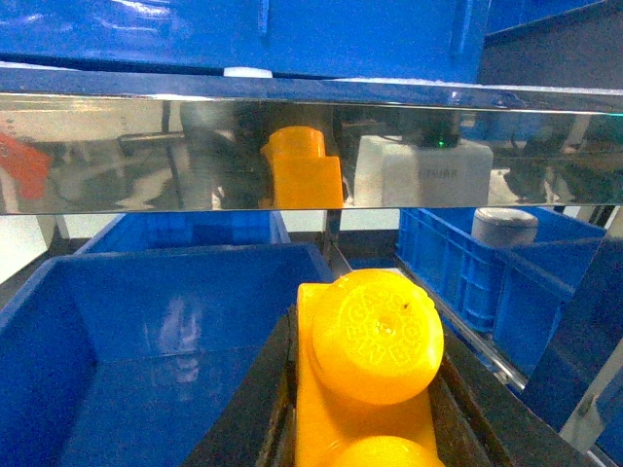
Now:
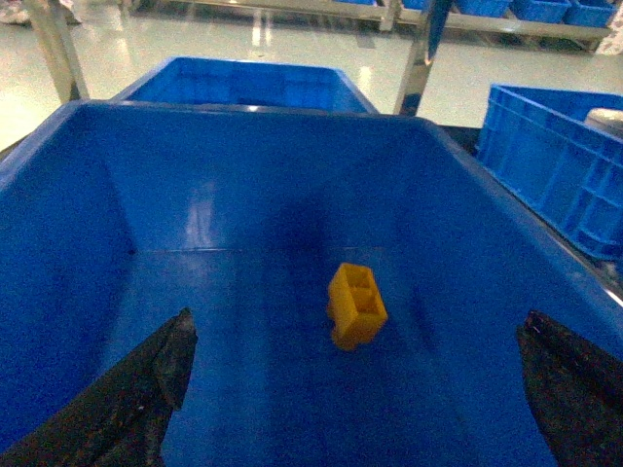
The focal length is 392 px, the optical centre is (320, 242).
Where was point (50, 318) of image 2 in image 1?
[25, 420]
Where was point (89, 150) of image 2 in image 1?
[62, 292]
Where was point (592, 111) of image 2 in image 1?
[475, 211]
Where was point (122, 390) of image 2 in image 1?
on the gripper
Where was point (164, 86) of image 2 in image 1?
[128, 226]
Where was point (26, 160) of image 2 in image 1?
[18, 308]
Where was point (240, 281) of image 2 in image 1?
[180, 380]
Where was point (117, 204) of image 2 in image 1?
[83, 328]
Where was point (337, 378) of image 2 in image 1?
hidden
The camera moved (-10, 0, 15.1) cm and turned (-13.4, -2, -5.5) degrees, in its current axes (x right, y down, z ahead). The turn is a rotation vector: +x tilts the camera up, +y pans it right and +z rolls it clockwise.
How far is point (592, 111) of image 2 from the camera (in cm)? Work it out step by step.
Match in image 1: (475, 211)
Lens distortion: small
Corrected for the turn = (475, 211) rotated by (13.4, 2, 5.5) degrees = (505, 131)
Parallax in x = 505 - 592 = -87 px
Pixels from centre = 505 - 320 = 185 px
Depth = (focal length * move right - pixels from centre * move ahead) / parallax = (392 * (-10) - 185 * 15.1) / (-87) = (-3920 - 2793.5) / (-87) = -6713.5 / (-87) = 77.2 cm
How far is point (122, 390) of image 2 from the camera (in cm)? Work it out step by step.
Match in image 1: it moves with the camera, so can't triangulate
Depth ~ 6.8 cm
